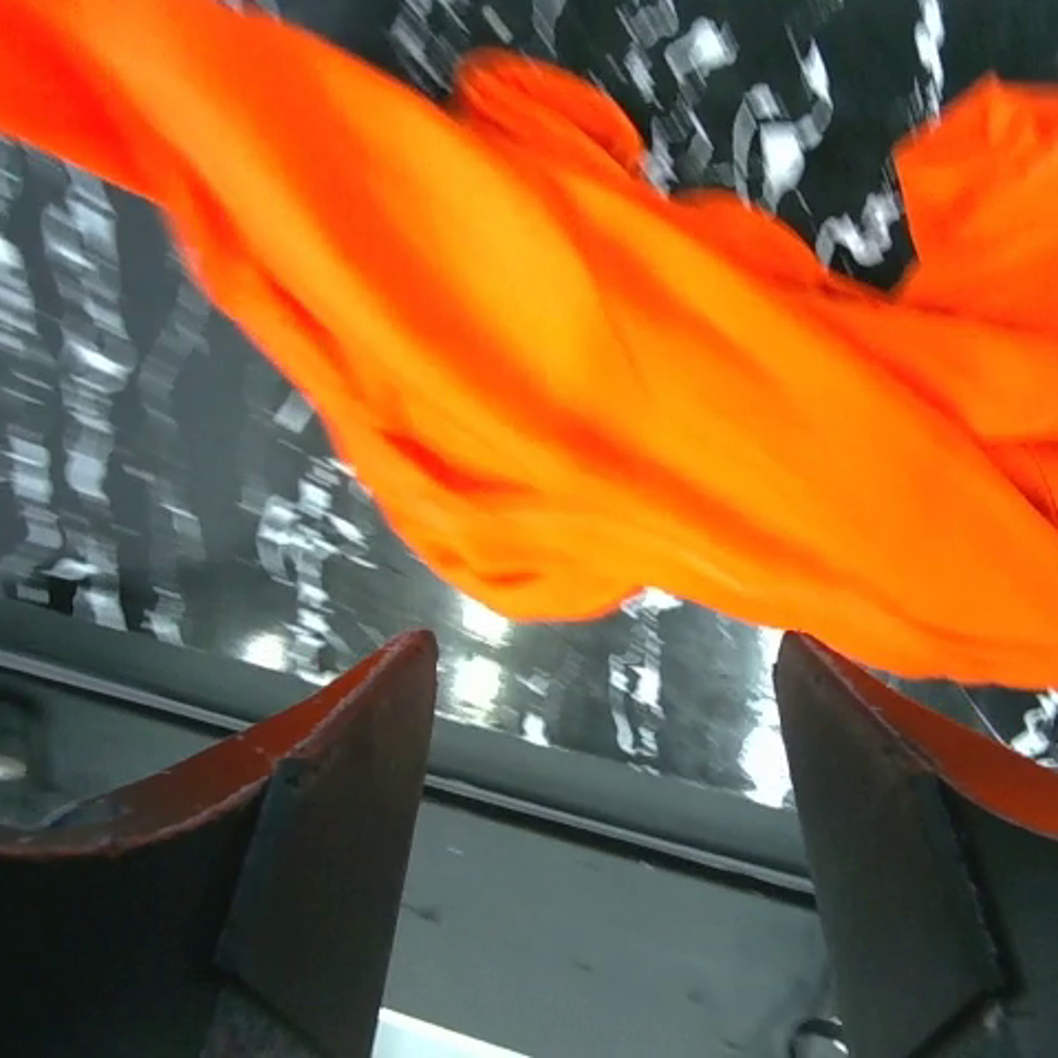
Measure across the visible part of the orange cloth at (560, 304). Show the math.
Physical size ≈ 20.5 cm
Edges: (532, 618), (580, 82)
Size in the image = √((580 − 532)² + (618 − 82)²) = 538 px
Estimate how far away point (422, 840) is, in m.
0.408
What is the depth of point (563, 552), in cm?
32.5
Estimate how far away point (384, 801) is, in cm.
11.8
